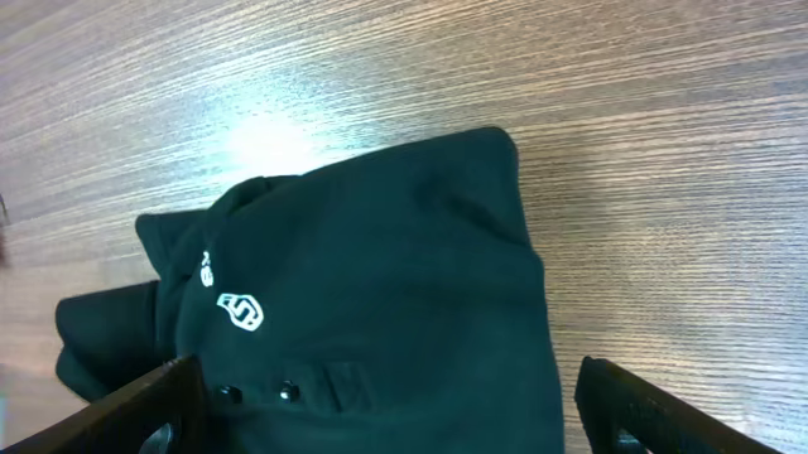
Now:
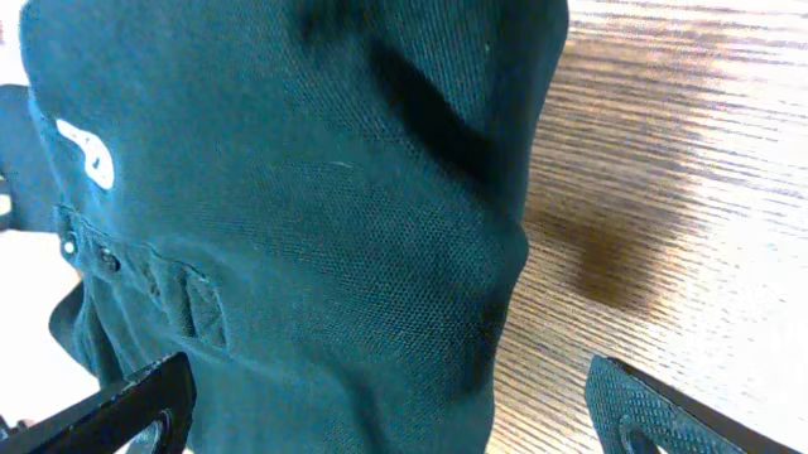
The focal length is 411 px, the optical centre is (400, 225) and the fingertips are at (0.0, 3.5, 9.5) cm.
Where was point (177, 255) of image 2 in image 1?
[319, 356]
